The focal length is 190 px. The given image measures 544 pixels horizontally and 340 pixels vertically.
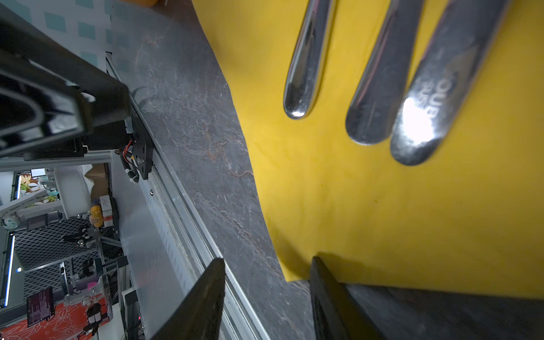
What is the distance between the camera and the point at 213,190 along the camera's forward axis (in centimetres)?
16.3

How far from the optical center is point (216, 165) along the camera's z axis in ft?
0.512

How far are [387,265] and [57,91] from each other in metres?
0.135

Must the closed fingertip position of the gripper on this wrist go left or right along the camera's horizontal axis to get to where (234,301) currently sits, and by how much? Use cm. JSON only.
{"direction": "left", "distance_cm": 2.6}

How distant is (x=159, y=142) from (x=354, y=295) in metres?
0.262

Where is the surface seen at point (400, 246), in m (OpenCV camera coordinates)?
(0.047, 0.028, 0.068)

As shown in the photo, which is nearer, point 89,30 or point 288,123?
point 288,123

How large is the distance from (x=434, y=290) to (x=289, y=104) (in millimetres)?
86

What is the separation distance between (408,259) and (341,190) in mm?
31

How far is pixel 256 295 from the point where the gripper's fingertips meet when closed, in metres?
0.057

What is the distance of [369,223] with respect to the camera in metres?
0.074

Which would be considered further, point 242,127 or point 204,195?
point 204,195

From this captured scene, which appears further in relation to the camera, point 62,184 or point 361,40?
point 62,184

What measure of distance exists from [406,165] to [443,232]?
0.072 ft

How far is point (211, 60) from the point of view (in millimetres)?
145

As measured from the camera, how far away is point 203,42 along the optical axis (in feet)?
0.497

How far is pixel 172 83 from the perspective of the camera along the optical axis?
20.4cm

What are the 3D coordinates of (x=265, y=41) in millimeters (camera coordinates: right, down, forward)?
(-1, -61, 103)

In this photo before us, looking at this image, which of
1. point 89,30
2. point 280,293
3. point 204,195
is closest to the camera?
point 280,293

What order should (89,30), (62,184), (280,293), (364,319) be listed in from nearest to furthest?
(364,319) → (280,293) → (89,30) → (62,184)

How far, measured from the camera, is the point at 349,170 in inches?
3.03

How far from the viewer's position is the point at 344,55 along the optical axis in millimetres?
74

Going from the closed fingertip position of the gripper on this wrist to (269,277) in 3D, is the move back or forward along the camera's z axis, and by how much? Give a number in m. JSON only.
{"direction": "forward", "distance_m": 0.029}

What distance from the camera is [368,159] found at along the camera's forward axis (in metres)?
0.072

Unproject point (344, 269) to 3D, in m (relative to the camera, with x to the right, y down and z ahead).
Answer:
(0.034, 0.044, 0.084)

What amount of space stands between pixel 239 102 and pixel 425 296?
4.81 inches

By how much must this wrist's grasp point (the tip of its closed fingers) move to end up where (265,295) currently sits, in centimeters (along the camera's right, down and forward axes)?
(0.0, 3.3, 3.4)
